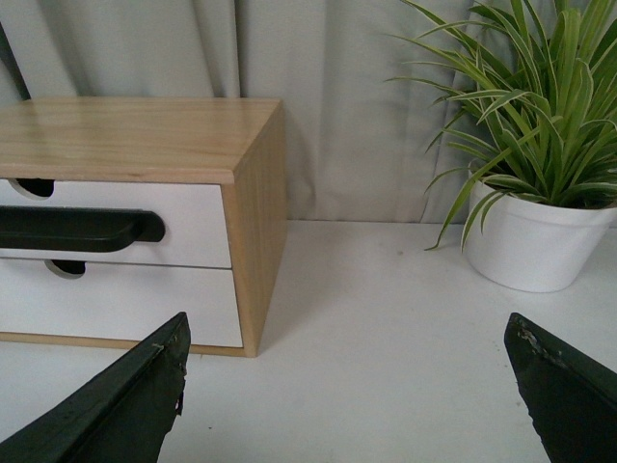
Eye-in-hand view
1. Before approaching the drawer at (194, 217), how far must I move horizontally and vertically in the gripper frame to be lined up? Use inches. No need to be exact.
4 in to the left, then 3 in down.
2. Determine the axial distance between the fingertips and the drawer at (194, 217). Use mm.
197 mm.
